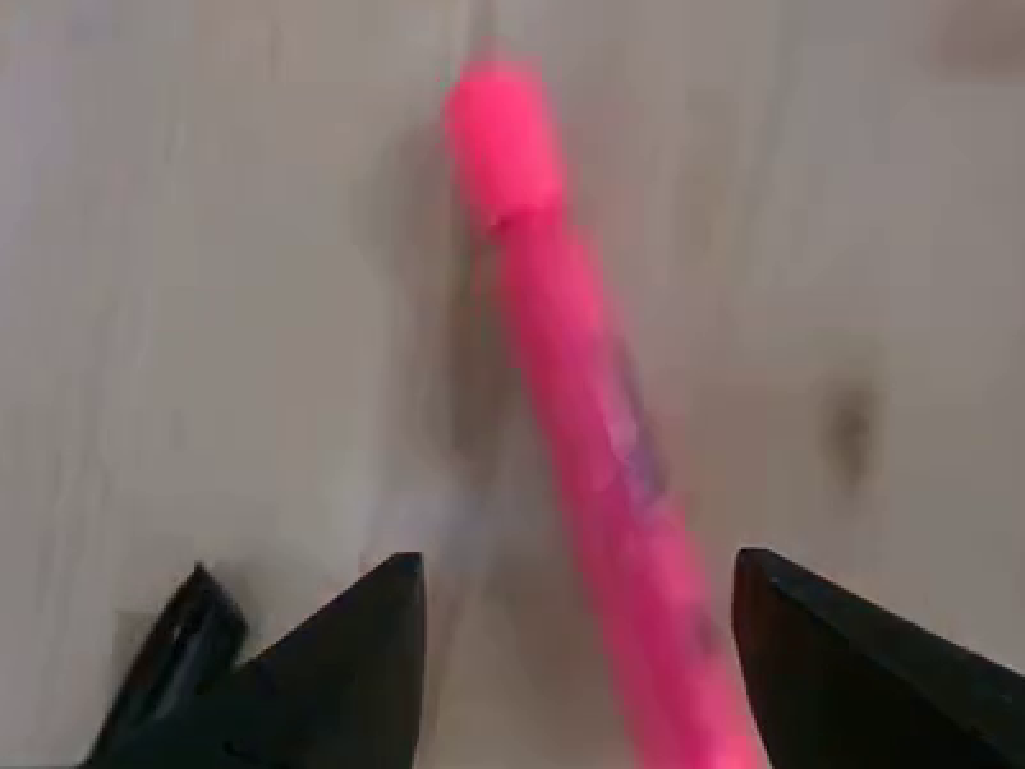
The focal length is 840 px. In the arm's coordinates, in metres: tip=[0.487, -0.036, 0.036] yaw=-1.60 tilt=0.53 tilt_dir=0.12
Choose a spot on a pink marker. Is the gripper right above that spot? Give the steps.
Pink marker: at (637, 558)
Going straight down, the gripper lands at: (595, 596)
Error right in the image: about 0.007 m
Error up in the image: about 0.006 m
Image right, in the arm's axes = (cos(yaw), sin(yaw)) = (cos(-1.60), sin(-1.60)) = (-0.029, -1.000)
Image up, in the arm's axes = (-sin(yaw), cos(yaw)) = (1.000, -0.029)
Move = error right * image right + error up * image up = 0.007 * (-0.029, -1.000) + 0.006 * (1.000, -0.029) = (0.006, -0.007) m
New position = tip + move = (0.487, -0.036) + (0.006, -0.007) = (0.493, -0.043) m
Distance to move = sqrt(0.006^2 + (-0.007)^2) = 0.009 m
Lined up (within 0.02 m)? 0.009 < 0.02, so yes
